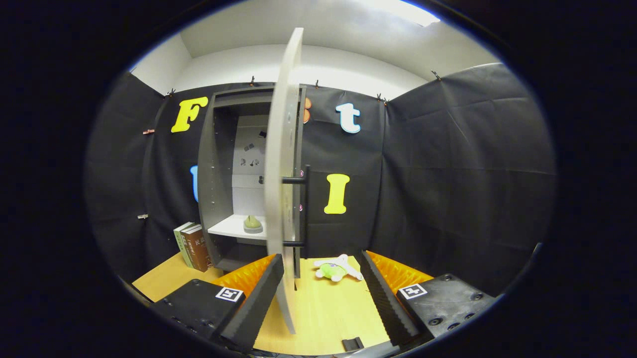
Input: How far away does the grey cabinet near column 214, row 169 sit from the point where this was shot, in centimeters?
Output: 55.3 cm
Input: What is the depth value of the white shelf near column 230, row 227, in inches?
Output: 21.9 in
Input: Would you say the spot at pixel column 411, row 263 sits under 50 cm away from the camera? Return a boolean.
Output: false
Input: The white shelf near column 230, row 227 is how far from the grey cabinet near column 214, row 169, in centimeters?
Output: 27.6 cm
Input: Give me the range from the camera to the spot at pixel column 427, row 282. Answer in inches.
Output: 2.7 in
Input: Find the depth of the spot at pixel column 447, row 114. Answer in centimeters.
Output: 55.8 cm
